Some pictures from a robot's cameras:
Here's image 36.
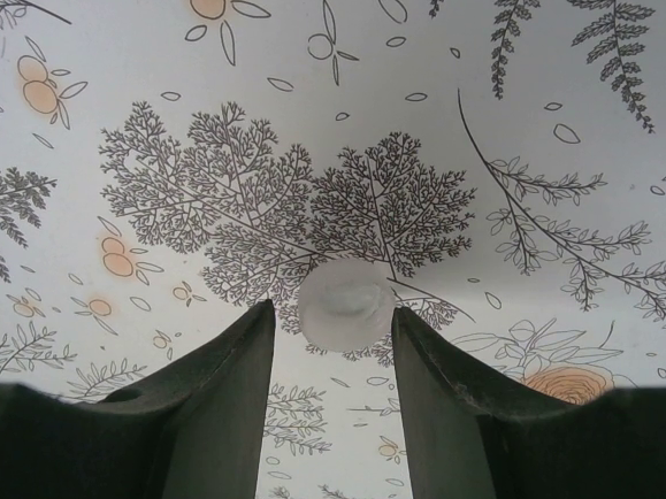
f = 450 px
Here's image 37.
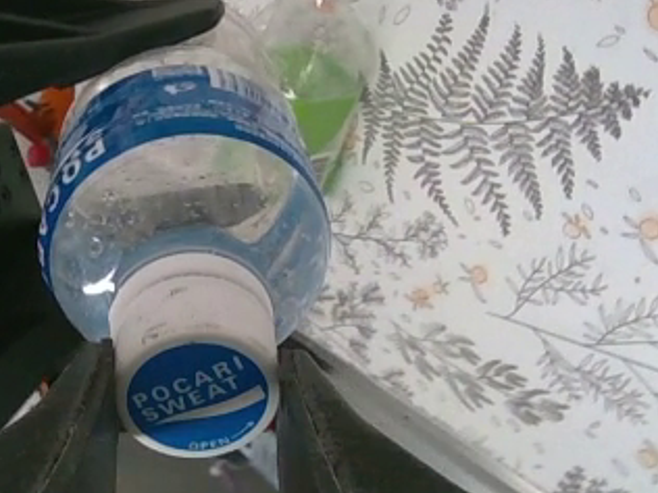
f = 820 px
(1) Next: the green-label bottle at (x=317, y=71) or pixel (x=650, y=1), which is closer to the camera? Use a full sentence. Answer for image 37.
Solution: The green-label bottle at (x=317, y=71) and pixel (x=650, y=1) differ in depth, and the closer of them is pixel (x=650, y=1).
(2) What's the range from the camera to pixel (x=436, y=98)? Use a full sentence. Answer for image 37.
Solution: Pixel (x=436, y=98) appears at a camera distance of 405 millimetres.
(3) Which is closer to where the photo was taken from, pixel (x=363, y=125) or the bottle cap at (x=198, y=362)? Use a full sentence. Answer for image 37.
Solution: Checking pixel (x=363, y=125) against the bottle cap at (x=198, y=362), the one with less depth is the bottle cap at (x=198, y=362).
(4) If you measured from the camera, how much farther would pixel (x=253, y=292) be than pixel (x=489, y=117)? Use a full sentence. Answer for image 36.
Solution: How much farther pixel (x=253, y=292) is than pixel (x=489, y=117) from the camera: 39 millimetres.
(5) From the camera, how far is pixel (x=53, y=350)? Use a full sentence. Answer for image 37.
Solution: Pixel (x=53, y=350) appears at a camera distance of 225 millimetres.
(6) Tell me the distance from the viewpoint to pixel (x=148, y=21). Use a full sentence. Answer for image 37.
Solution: The camera sees pixel (x=148, y=21) at a depth of 213 millimetres.
